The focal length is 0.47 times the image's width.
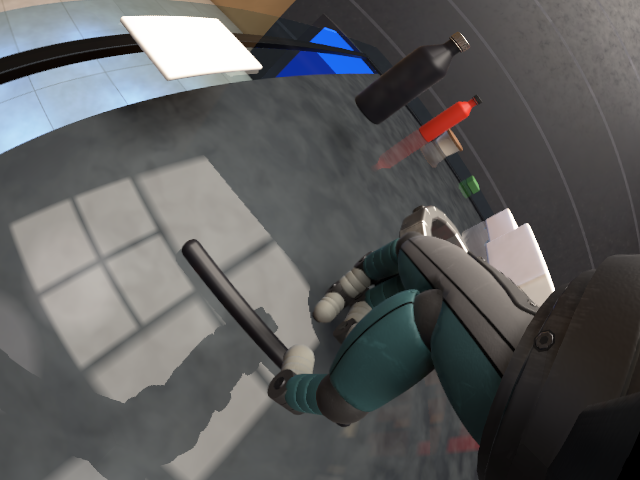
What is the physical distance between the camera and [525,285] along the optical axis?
480 millimetres

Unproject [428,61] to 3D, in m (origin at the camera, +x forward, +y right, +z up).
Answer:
(0.354, 0.153, 0.251)

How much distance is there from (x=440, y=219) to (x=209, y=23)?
0.307 metres

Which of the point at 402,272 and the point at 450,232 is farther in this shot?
the point at 450,232

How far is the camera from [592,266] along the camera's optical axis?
5.176ft

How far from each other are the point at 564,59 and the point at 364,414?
2029mm

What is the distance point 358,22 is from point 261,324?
1.924 m

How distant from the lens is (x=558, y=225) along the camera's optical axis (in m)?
1.588

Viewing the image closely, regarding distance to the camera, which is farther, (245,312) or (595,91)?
(595,91)

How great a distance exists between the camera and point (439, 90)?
1.531 m

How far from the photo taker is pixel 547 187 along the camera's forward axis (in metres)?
1.517

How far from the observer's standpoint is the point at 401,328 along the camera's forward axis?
73 mm

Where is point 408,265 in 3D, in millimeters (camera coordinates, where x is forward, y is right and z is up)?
(97, 29, -8)

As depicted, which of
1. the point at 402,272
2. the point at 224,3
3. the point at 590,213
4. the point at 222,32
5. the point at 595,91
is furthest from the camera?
the point at 224,3

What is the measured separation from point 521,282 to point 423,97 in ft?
4.795

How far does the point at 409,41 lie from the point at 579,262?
1.909 metres

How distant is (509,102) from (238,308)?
1.885 m

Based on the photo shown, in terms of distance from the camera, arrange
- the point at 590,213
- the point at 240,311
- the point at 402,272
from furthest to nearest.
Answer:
the point at 590,213
the point at 240,311
the point at 402,272

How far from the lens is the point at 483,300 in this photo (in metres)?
0.062

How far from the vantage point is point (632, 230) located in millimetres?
1310

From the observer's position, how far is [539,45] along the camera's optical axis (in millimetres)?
1129

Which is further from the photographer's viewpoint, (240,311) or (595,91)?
(595,91)

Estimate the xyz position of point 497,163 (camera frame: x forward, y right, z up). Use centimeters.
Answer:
(160.0, 109.6, 47.2)
